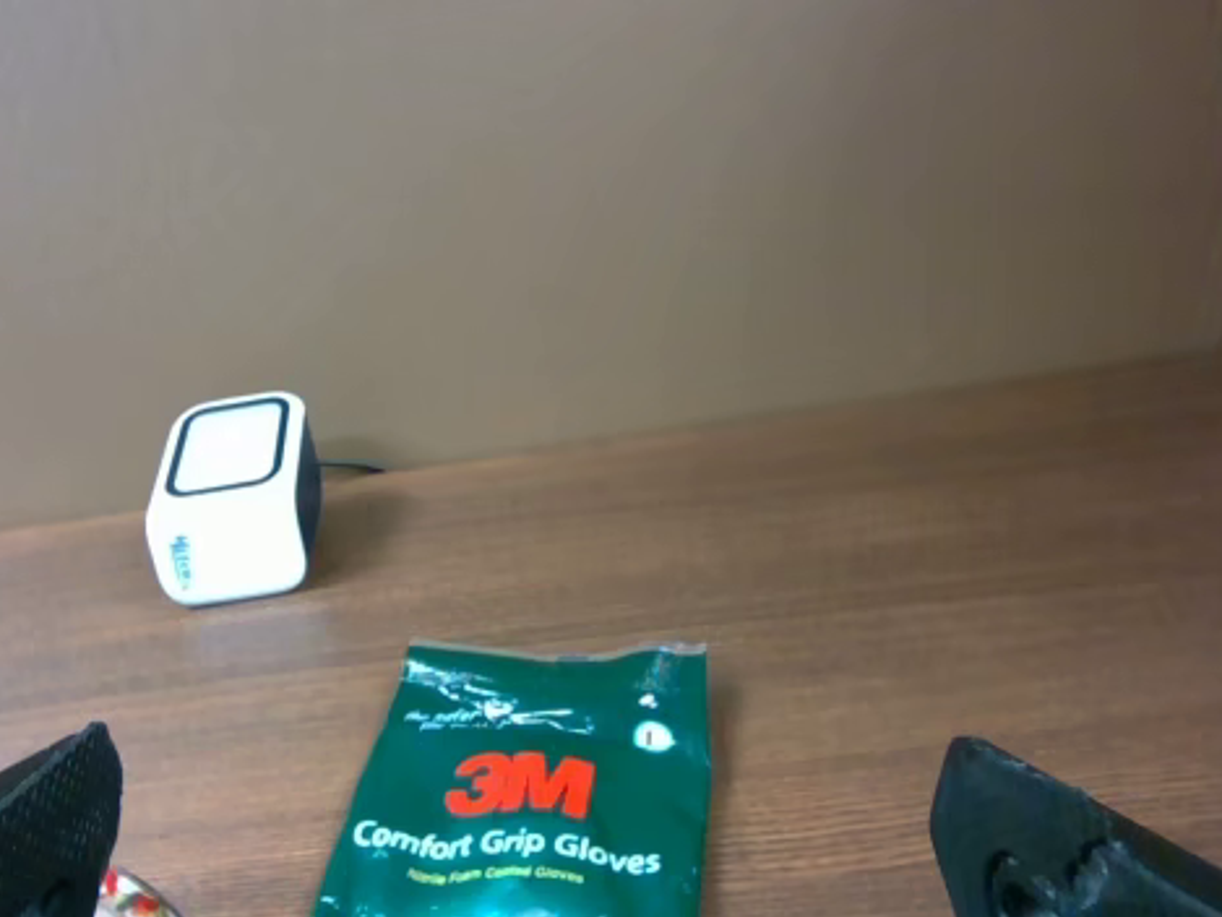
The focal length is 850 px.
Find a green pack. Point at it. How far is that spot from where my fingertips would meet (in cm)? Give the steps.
Where the fingertips would meet: pixel (524, 776), depth ~ 9.5 cm
Green pack: pixel (525, 824), depth ~ 29.8 cm
Forward = object depth - fingertip depth = 29.8 - 9.5 = 20.3 cm
Right of the fingertips ~ 0.0 cm
Down from the fingertips ~ 9.2 cm
Straight-line distance = sqrt(forward**2 + right**2 + down**2) = sqrt(20.3**2 + 0.0**2 + 9.2**2) = 22.3 cm
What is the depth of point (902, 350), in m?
0.614
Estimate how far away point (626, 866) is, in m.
0.281
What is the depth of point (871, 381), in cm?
62.4
